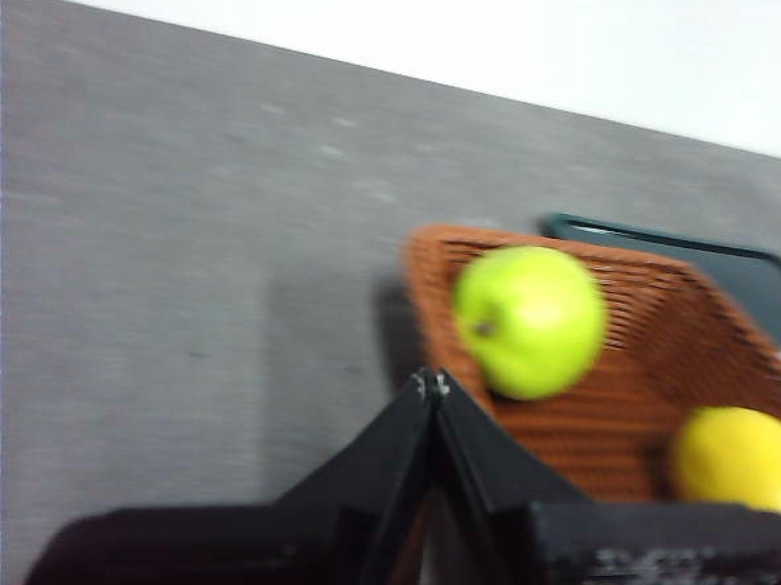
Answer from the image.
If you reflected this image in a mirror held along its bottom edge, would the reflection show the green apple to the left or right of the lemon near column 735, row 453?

left

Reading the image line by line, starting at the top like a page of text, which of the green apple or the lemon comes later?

the lemon

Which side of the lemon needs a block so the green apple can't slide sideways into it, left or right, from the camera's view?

left

